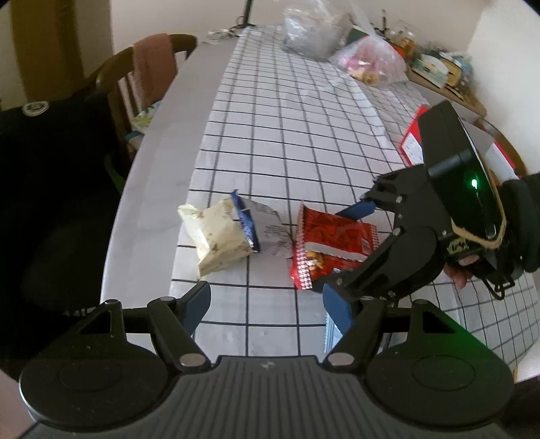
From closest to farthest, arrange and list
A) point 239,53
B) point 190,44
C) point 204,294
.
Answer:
point 204,294 → point 239,53 → point 190,44

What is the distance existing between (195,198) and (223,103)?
0.23 metres

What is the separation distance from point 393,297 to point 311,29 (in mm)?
779

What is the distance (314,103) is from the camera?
1.567 feet

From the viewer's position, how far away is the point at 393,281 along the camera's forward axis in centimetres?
15.2

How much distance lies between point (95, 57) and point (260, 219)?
297.8 centimetres

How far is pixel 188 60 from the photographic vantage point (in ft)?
1.78

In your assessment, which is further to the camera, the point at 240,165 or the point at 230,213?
the point at 240,165

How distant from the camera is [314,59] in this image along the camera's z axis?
674mm

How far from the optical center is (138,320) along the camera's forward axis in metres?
0.09

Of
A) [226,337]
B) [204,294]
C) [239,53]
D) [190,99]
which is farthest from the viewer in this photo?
[239,53]

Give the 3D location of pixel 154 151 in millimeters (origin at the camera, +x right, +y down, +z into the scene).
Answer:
(-163, -106, 325)

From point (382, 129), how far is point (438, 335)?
1.606ft

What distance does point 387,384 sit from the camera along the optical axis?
0.05m

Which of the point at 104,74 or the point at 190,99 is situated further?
the point at 104,74

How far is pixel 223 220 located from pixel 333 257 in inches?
4.24

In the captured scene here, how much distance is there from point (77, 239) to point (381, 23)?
140.6 cm

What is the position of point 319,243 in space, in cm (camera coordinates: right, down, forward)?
(4.9, 1.8, 24.1)

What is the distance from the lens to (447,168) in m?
0.10

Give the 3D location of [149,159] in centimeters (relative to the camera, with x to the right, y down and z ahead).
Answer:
(-16.4, -9.1, 31.4)

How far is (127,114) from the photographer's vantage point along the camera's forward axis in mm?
644

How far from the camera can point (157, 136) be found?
13.58 inches

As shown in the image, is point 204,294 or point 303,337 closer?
point 204,294
